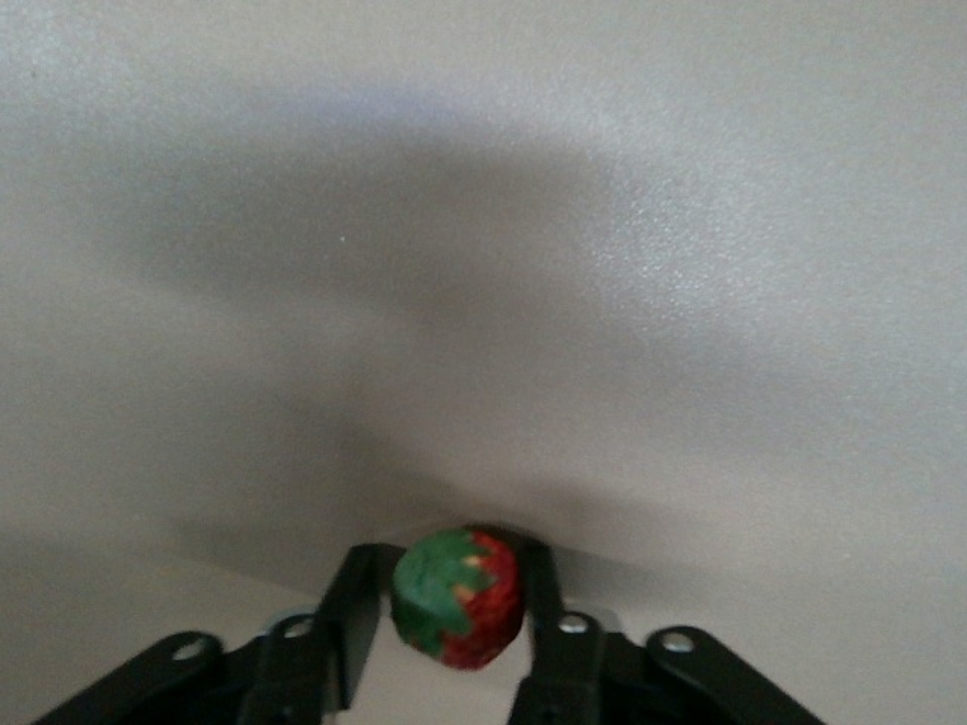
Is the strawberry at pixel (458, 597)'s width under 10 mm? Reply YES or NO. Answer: NO
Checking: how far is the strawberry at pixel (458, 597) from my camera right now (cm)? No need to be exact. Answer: 12 cm
